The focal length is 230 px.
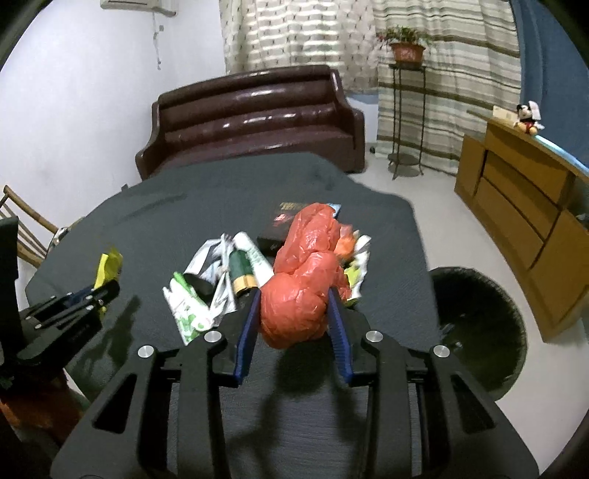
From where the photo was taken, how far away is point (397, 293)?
0.637 feet

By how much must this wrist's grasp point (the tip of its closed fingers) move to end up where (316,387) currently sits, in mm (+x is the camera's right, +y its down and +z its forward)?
(14, 72, 10)

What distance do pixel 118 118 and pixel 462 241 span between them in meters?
2.730

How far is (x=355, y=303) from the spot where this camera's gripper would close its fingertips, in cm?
8.2

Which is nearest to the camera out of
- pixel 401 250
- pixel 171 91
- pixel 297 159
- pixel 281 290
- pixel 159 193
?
pixel 281 290

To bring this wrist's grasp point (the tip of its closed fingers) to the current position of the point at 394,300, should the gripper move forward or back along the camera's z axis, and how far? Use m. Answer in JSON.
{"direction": "forward", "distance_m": 0.060}

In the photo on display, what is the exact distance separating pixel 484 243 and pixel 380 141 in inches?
56.24

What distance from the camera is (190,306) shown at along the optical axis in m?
0.186

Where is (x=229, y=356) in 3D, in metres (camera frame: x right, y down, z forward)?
(-0.022, 0.040, 0.067)

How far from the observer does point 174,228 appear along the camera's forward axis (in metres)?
0.331

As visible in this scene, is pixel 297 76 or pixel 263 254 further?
pixel 297 76

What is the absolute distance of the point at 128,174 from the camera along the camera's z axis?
1638 mm

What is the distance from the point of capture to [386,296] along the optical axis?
0.193 metres

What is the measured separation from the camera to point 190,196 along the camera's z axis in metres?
0.419

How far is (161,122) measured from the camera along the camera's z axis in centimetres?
169.5

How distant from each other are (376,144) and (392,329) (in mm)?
2307

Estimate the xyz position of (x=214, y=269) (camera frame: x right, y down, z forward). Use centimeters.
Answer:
(-8.6, 3.3, 22.8)

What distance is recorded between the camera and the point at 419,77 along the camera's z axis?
129.9 centimetres

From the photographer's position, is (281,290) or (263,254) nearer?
(281,290)

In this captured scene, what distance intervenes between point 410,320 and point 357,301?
0.052 metres

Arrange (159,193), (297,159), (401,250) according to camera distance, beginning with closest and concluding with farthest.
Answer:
1. (401,250)
2. (159,193)
3. (297,159)

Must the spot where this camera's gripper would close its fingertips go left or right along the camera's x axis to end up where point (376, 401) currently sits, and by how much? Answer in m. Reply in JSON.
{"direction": "right", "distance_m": 0.021}

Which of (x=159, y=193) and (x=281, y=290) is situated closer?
(x=281, y=290)

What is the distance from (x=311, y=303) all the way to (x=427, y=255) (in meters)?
1.106

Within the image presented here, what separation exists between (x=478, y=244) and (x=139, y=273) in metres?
1.450

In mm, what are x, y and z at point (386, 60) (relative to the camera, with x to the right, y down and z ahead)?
(831, -1620, 1480)

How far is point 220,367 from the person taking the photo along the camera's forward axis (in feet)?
0.203
